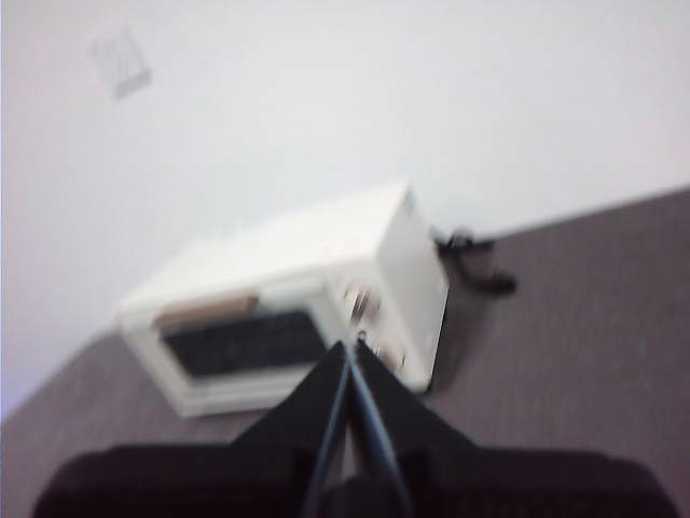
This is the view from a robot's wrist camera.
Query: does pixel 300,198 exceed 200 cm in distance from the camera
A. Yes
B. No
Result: B. No
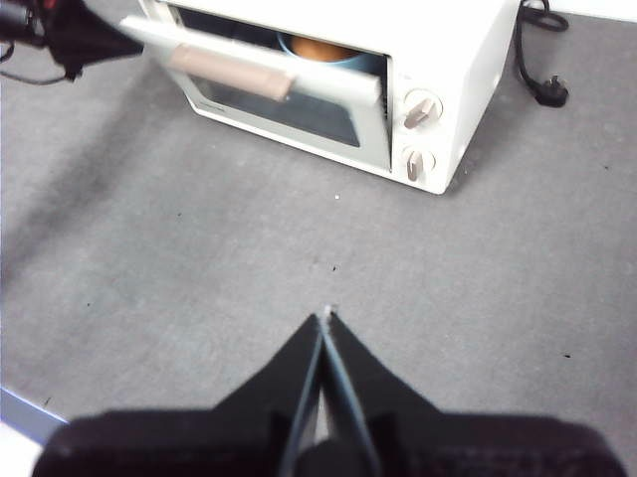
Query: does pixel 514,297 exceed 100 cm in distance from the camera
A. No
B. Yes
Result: A. No
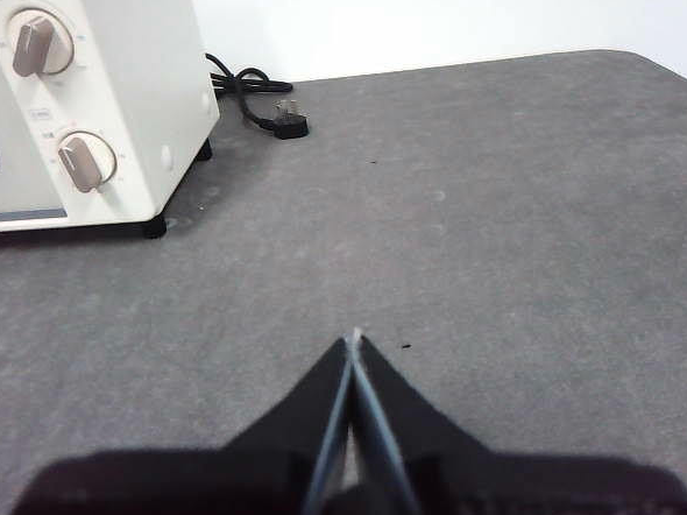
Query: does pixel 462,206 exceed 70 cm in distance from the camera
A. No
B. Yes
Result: A. No
